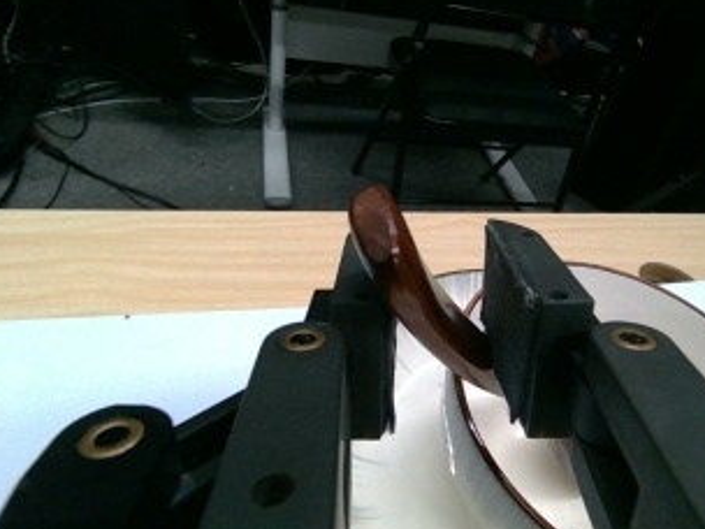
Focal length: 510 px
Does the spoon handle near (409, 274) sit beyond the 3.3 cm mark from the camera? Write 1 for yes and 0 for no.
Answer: 1
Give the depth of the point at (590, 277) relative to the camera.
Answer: 18.6 cm.
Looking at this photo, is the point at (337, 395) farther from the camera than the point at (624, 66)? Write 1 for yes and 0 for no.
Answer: 0
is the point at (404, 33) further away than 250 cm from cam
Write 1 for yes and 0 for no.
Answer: 0
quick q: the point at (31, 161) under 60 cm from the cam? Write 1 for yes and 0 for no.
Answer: 0
